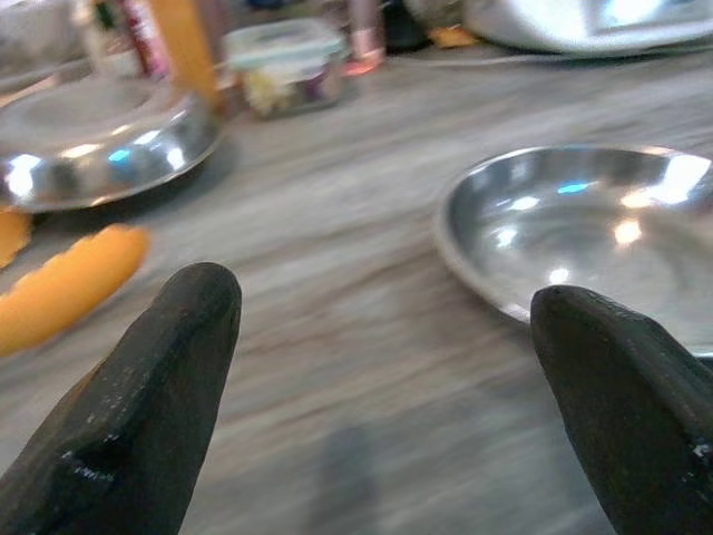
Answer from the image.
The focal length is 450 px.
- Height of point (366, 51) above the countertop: 1.9 centimeters
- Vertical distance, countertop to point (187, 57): 6.2 centimeters
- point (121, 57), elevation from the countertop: 5.4 centimeters
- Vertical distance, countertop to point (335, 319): 0.0 centimeters
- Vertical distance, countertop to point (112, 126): 5.1 centimeters
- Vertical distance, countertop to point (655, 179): 2.4 centimeters
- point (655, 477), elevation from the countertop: 8.1 centimeters
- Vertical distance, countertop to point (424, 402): 0.0 centimeters
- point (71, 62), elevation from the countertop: 3.7 centimeters
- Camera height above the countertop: 14.8 centimeters
